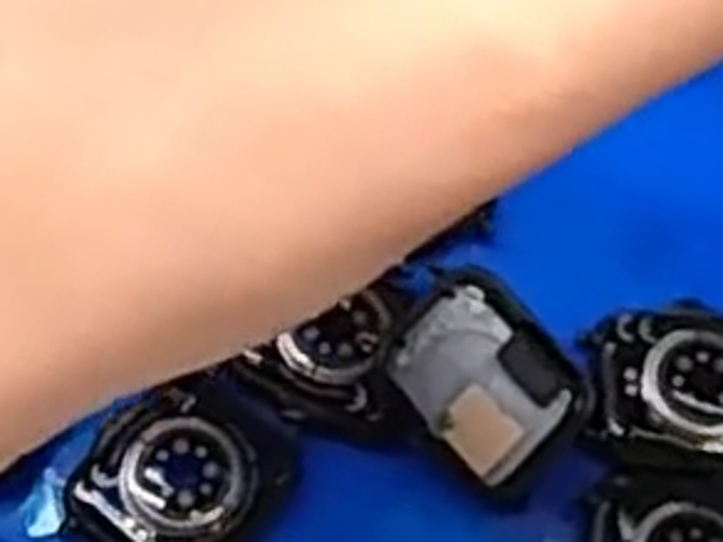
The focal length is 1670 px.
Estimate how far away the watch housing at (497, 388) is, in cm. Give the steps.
Opposite edges: (413, 312), (548, 461)
Physical size ~ 4.2 cm
Apparent size = sqrt((548 - 413)**2 + (461 - 312)**2) = 201 px
Depth = focal length * physical size / apparent size = 1670 * 4.2 / 201 = 34.9 cm
